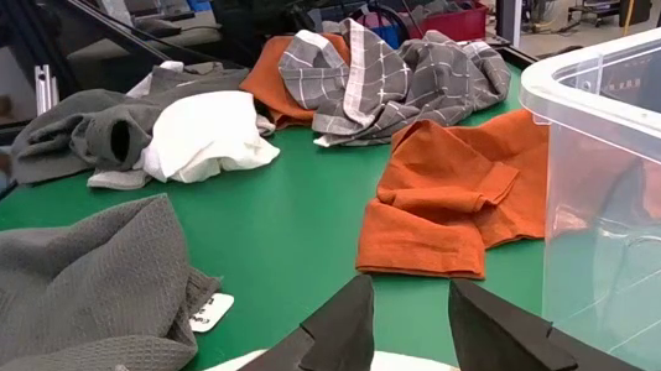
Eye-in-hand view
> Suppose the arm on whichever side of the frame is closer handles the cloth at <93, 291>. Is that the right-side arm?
no
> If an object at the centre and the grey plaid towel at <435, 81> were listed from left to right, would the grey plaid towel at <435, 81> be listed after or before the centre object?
after
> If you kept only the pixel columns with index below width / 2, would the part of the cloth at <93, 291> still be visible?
yes
